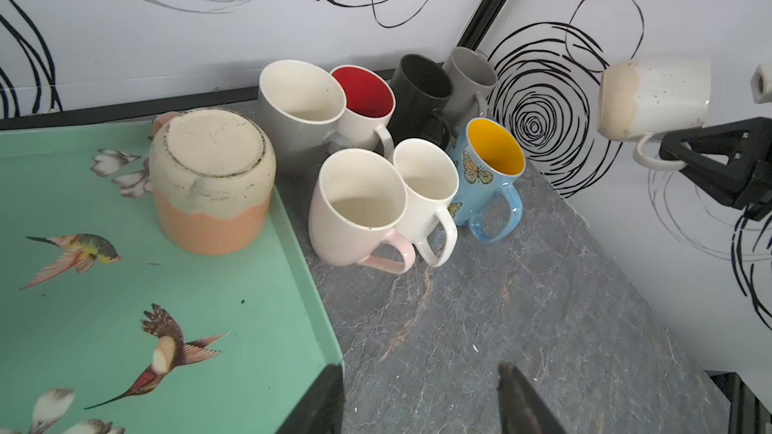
Query: Does nudging the speckled mug @ (x=654, y=99) toward the right edge of the picture mean closing in on the peach mug @ (x=212, y=189) sideways?
Result: no
Query: Suppose the speckled mug @ (x=654, y=99) gets carried past the peach mug @ (x=212, y=189) to its far side. Would it go left or right across the image?
Result: left
